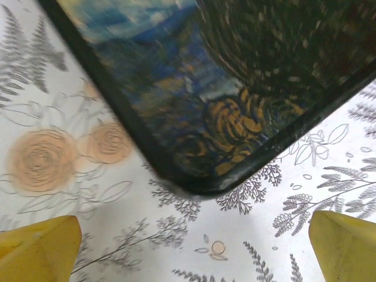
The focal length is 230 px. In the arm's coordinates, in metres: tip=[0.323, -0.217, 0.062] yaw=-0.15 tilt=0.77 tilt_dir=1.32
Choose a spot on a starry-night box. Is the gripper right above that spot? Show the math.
Starry-night box: pixel (234, 88)
Going straight down, the gripper lands at: (187, 222)
Offset right in the image ~ 0.008 m
Offset up in the image ~ 0.037 m
Image right, in the arm's axes = (cos(yaw), sin(yaw)) = (cos(-0.15), sin(-0.15)) = (0.989, -0.149)
Image up, in the arm's axes = (-sin(yaw), cos(yaw)) = (0.149, 0.989)
Move = offset right * image right + offset up * image up = 0.008 * (0.989, -0.149) + 0.037 * (0.149, 0.989) = (0.013, 0.035) m
New position = tip + move = (0.323, -0.217) + (0.013, 0.035) = (0.336, -0.182) m
Length of the move = sqrt(0.013**2 + 0.035**2) = 0.037 m
Lined up (within 0.02 m)? 0.037 >= 0.02, so no
